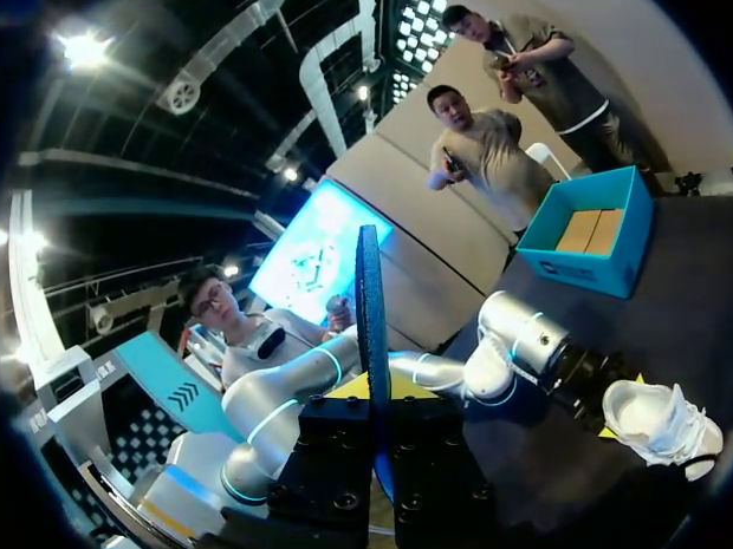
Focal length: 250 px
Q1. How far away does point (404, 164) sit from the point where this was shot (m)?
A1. Roughly 2.044 m.

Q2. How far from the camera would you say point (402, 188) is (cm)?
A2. Estimated at 199.5 cm.

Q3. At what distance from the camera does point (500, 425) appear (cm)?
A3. Roughly 45.9 cm.

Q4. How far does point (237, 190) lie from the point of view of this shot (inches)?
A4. 206.4 in from the camera.

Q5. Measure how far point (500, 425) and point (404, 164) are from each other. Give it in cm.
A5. 208.1 cm

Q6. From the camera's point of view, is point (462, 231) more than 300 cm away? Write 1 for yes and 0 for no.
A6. 0

